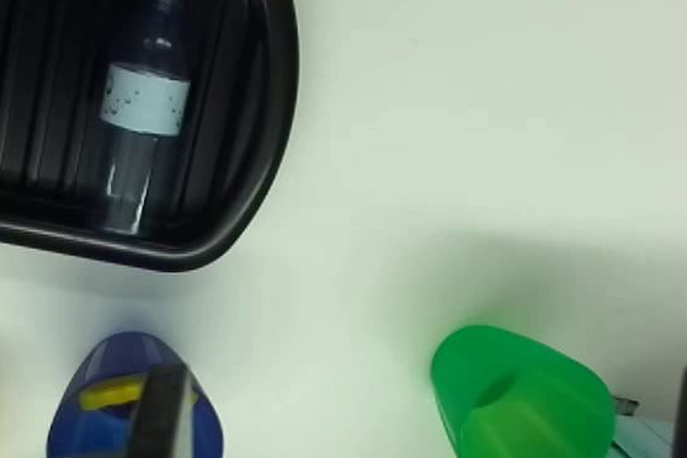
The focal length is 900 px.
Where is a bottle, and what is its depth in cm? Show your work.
Pixel: (149, 70)
Opposite edges: (103, 95), (184, 111)
Size in pixels = sqrt((184 - 103)^2 + (111 - 95)^2) = 83 px
Real size ≈ 3.6 cm
Distance from the camera = focal length * real size / size in pixels = 900 * 3.6 / 83 = 39.0 cm
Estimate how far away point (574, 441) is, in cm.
44.2
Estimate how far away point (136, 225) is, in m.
0.424
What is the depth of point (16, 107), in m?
0.419
